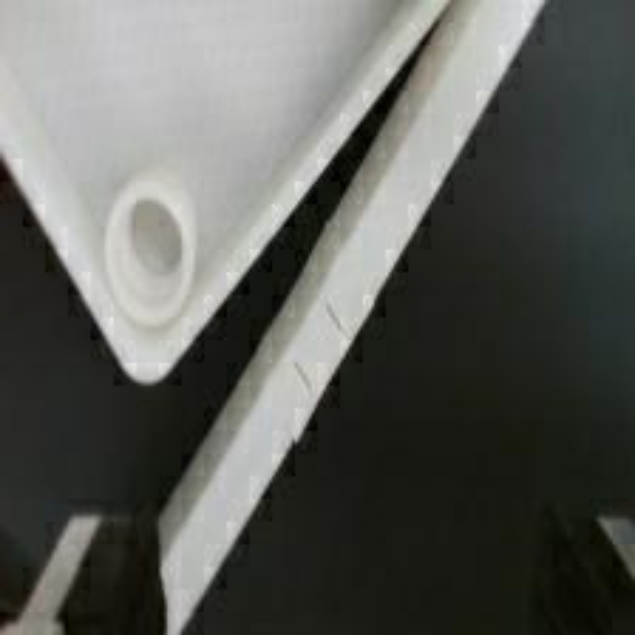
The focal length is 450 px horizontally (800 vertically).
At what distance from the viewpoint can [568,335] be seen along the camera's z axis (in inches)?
10.10

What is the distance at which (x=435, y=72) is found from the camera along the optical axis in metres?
0.19

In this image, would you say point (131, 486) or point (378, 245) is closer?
point (378, 245)

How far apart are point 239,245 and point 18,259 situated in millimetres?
96

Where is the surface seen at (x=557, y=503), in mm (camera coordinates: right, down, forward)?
(145, 66, 278)

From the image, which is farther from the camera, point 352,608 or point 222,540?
point 352,608

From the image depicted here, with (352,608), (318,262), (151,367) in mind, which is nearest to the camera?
(151,367)

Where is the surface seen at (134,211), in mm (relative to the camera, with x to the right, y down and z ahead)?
(-78, -24, 186)

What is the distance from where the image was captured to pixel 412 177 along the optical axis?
0.625 ft

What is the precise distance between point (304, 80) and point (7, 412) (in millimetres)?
158

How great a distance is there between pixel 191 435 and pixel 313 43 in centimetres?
12.0

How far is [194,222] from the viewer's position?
18.2 centimetres

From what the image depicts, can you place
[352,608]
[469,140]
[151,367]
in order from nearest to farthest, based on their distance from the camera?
[151,367] < [469,140] < [352,608]

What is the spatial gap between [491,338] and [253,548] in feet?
0.47

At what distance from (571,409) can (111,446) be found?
25.3 cm

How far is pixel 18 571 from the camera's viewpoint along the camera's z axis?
0.707 feet

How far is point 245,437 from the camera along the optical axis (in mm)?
195

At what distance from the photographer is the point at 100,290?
17.1 centimetres

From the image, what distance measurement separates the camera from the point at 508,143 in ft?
0.75

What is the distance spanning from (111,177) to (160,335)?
4.5cm

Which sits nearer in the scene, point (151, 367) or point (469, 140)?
point (151, 367)

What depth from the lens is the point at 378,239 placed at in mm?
193

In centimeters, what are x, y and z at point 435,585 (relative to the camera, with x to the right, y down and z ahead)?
(6.8, 9.2, 27.0)
